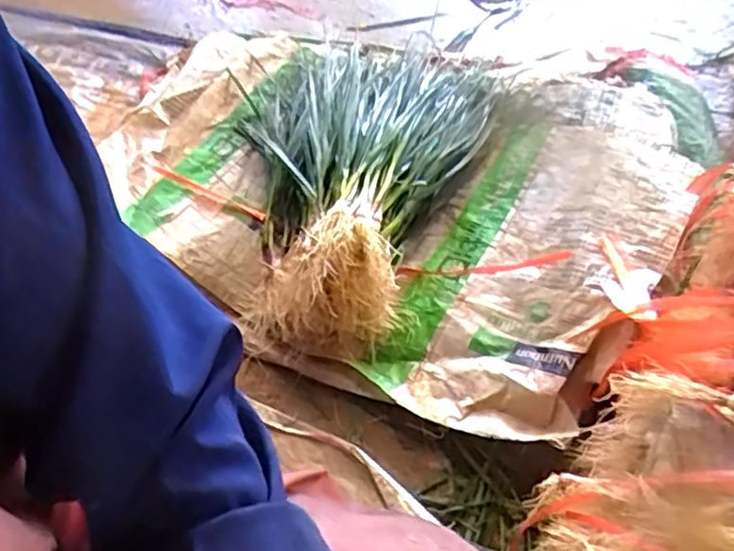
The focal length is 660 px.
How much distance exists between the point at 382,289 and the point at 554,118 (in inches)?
15.93

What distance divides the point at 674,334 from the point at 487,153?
449 millimetres

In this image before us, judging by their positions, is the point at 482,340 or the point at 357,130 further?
the point at 357,130

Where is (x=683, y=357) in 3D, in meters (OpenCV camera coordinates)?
(0.316, 0.082, 0.682)

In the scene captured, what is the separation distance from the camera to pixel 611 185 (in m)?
0.921

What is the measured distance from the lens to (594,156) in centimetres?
95.3

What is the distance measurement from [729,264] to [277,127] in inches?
26.60

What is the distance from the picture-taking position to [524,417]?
31.31 inches

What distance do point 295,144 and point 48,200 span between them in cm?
82.9

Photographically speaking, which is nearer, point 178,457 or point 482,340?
point 178,457

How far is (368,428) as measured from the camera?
84.8 centimetres

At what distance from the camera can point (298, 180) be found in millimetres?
962

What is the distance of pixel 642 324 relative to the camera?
29.54 inches

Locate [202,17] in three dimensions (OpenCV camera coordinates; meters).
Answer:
(-0.351, -0.550, 1.397)

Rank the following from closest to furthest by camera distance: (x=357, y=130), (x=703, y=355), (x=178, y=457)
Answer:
1. (x=178, y=457)
2. (x=703, y=355)
3. (x=357, y=130)

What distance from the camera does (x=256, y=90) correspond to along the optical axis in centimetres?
111.9

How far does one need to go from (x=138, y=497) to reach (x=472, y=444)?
59.3cm

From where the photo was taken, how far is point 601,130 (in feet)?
3.222

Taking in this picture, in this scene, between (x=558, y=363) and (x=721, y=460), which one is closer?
(x=721, y=460)

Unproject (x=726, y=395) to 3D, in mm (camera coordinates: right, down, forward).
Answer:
(318, 106, 607)

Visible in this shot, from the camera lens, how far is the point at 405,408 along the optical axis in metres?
0.846

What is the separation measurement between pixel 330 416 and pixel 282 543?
1.881 ft

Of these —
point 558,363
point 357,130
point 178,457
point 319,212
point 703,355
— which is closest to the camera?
point 178,457
